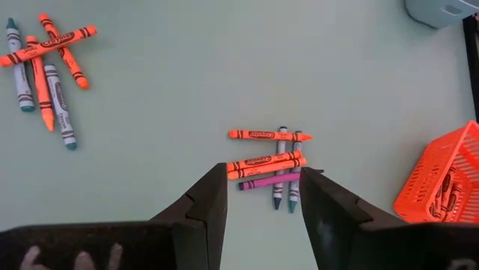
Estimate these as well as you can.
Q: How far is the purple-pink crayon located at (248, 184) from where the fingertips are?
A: Around 143 millimetres.
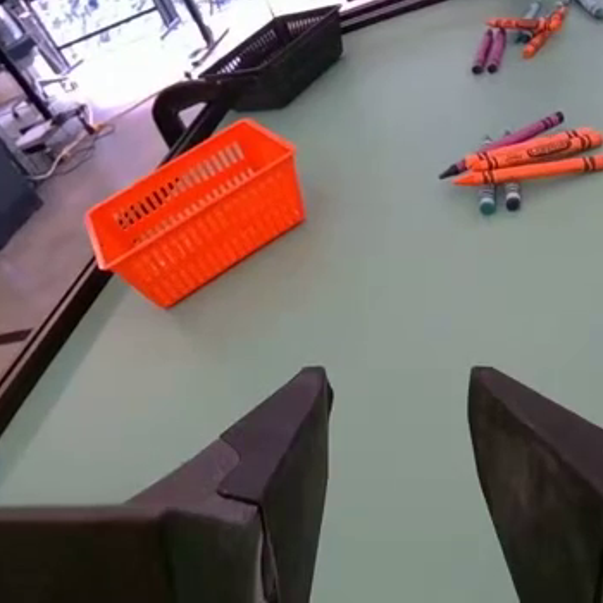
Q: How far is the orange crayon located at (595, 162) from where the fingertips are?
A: Around 288 millimetres.
